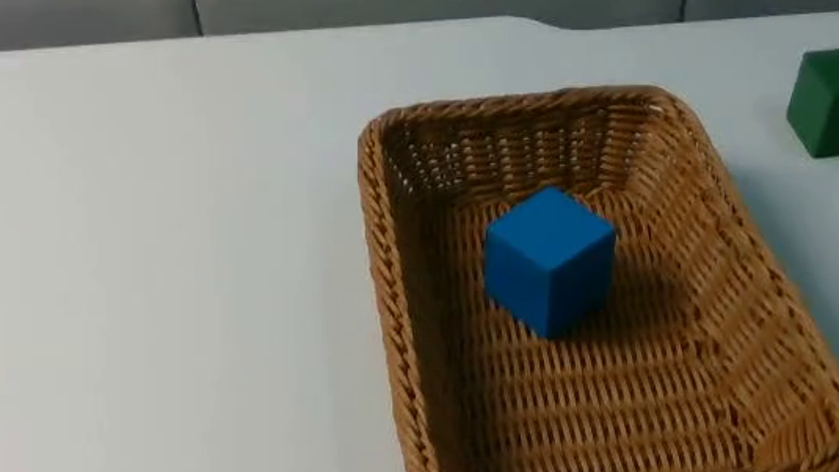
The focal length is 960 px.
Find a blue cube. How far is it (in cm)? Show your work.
Location: (549, 250)
Edges: (509, 313), (587, 208)
Apparent size = √((587 − 509)² + (313 − 208)²) = 131 px
Actual size ≈ 7.0 cm
Depth = focal length × actual size ÷ apparent size = 960 × 7.0 ÷ 131 = 51.3 cm
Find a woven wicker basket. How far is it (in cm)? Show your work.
Location: (697, 402)
Edges: (386, 345), (783, 273)
Apparent size = √((783 − 386)² + (345 − 273)²) = 403 px
Actual size ≈ 19.7 cm
Depth = focal length × actual size ÷ apparent size = 960 × 19.7 ÷ 403 = 46.9 cm
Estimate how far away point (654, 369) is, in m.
0.510
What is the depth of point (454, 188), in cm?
59.9
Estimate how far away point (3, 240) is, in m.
0.593
